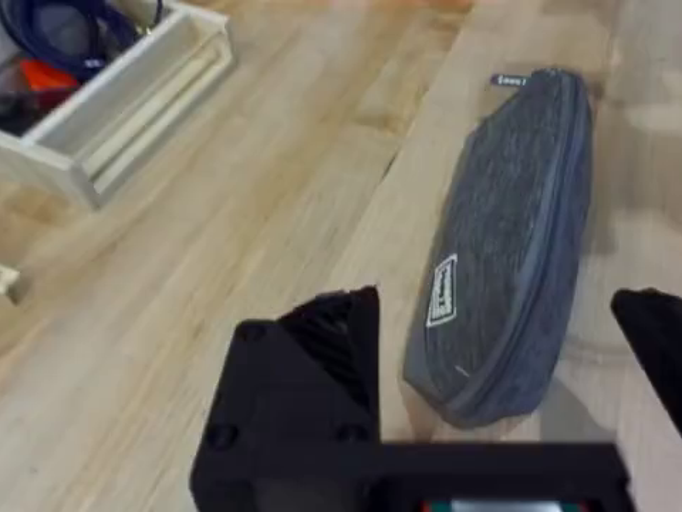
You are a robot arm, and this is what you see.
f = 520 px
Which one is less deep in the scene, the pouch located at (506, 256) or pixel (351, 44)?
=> the pouch located at (506, 256)
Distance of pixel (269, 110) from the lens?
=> 41.7 centimeters
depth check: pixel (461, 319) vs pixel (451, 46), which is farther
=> pixel (451, 46)
